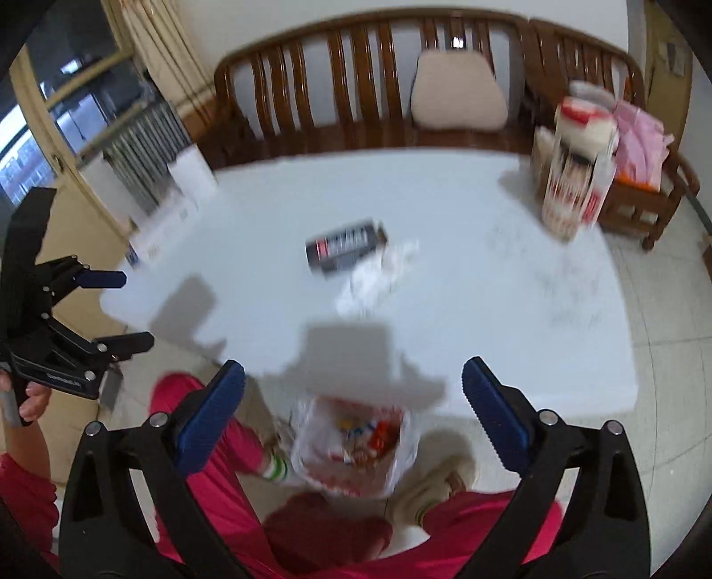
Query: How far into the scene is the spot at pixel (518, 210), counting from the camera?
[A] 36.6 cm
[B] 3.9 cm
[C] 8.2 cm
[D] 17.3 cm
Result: [A]
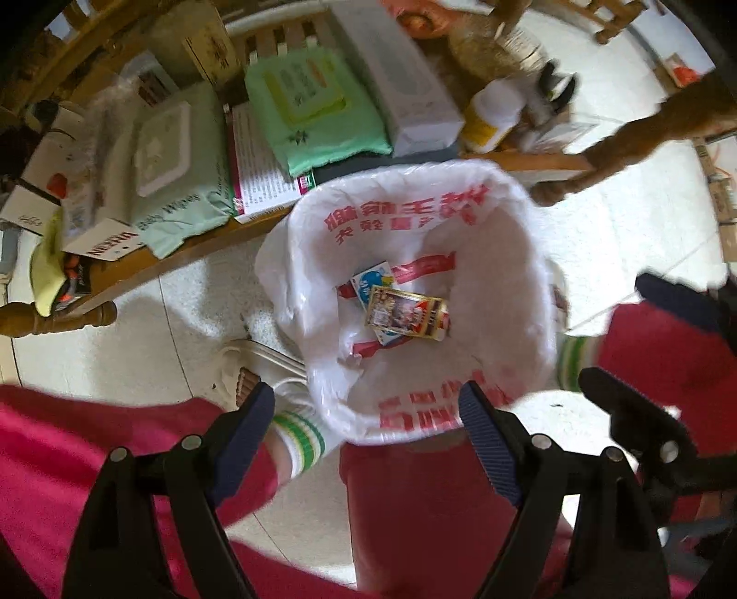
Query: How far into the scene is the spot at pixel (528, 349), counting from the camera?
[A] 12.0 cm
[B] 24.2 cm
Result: [B]
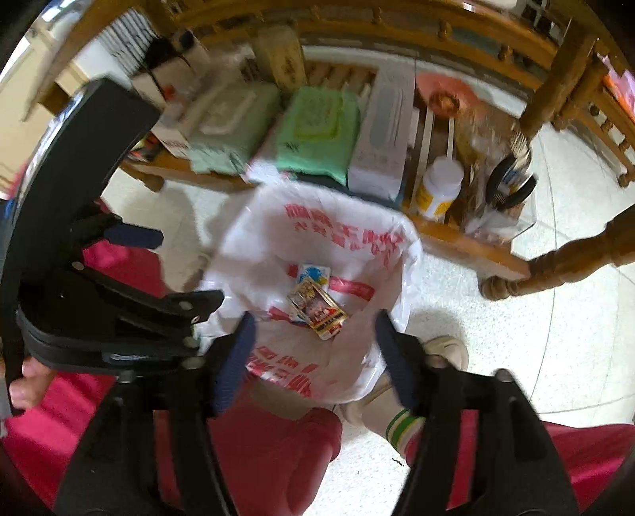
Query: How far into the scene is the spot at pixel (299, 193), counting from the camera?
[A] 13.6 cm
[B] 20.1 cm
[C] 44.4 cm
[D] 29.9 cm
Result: [D]
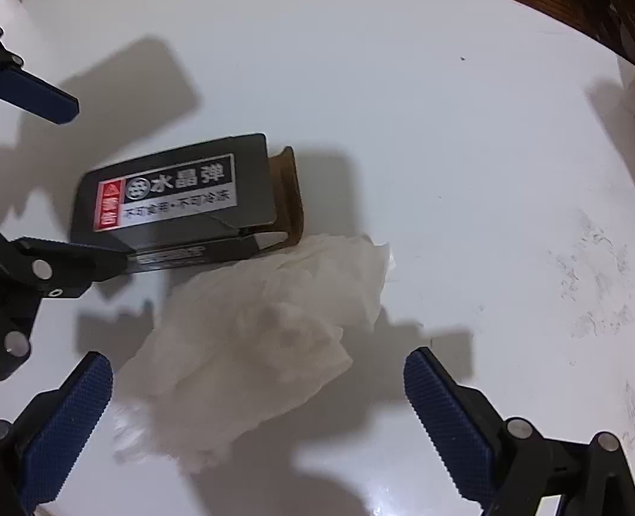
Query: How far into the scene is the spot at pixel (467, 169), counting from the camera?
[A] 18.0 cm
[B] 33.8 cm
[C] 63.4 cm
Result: [A]
